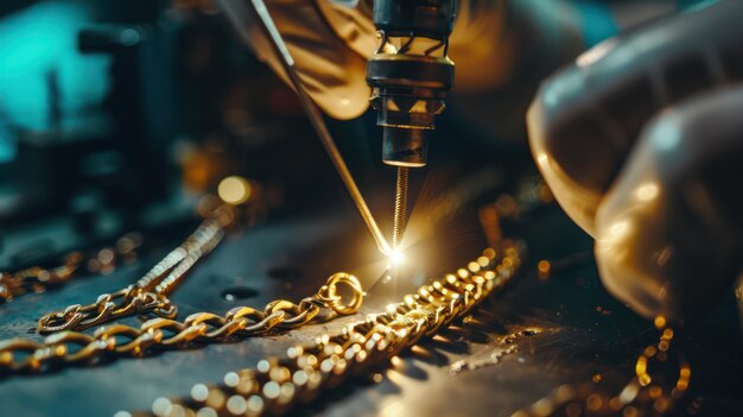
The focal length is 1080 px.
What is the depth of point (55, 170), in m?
0.27
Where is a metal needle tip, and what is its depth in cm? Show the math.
Pixel: (400, 207)
Edges: (395, 248), (404, 166)
Span in the image = √((404 − 395)² + (248 − 166)²) = 82 px
Actual span ≈ 1.5 cm
Depth = focal length × actual span ÷ span in the image = 1080 × 1.5 ÷ 82 = 19.8 cm
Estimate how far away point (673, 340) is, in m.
0.19
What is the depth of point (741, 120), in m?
0.15
